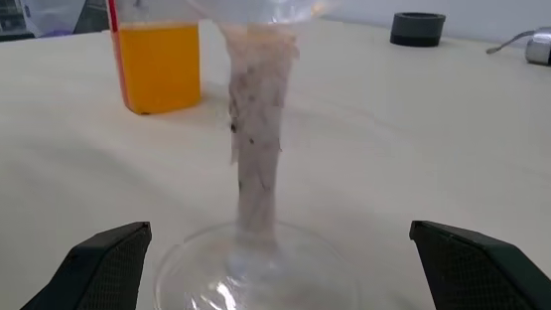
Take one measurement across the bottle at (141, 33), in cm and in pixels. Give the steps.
Real size ≈ 5.9 cm
Endpoints: (112, 38), (196, 26)
Apparent size = √((196 - 112)² + (38 - 26)²) = 85 px
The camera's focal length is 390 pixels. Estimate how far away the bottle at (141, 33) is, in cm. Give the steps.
Distance = focal length × real size / apparent size = 390 × 5.9 / 85 = 27.1 cm
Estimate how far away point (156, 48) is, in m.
0.268
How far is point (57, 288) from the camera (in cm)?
6.6
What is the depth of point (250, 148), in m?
0.104
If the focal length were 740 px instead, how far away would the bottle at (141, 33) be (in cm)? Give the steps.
Distance = focal length × real size / apparent size = 740 × 5.9 / 85 = 51.4 cm
